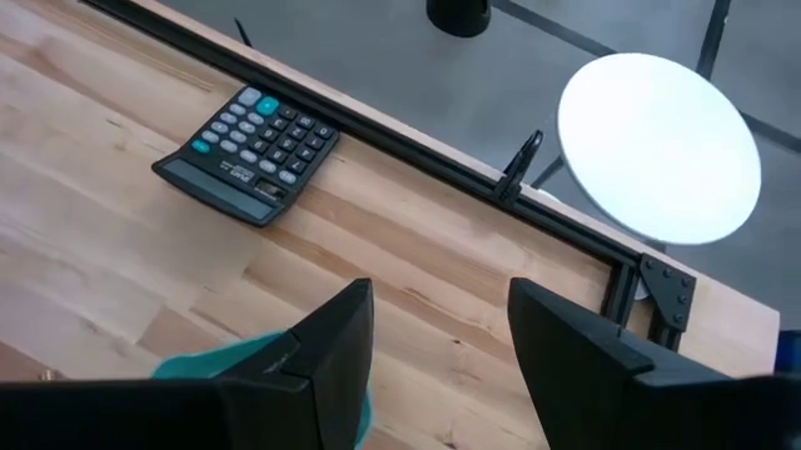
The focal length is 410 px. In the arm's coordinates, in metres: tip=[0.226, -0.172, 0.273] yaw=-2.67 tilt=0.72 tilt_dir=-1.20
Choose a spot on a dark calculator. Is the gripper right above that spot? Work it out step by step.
Dark calculator: pixel (248, 154)
Spot straight below the gripper: (391, 355)
Error right in the image ≈ -0.144 m
Error up in the image ≈ 0.181 m
Image right, in the arm's axes = (cos(yaw), sin(yaw)) = (cos(-2.67), sin(-2.67)) = (-0.891, -0.454)
Image up, in the arm's axes = (-sin(yaw), cos(yaw)) = (0.454, -0.891)
Move = error right × image right + error up × image up = -0.144 × (-0.891, -0.454) + 0.181 × (0.454, -0.891) = (0.210, -0.096) m
New position = tip + move = (0.226, -0.172) + (0.210, -0.096) = (0.436, -0.268) m
Length of the move = √(0.210² + (-0.096)²) = 0.231 m
Lined up (within 0.02 m)? 0.231 ≥ 0.02, so no
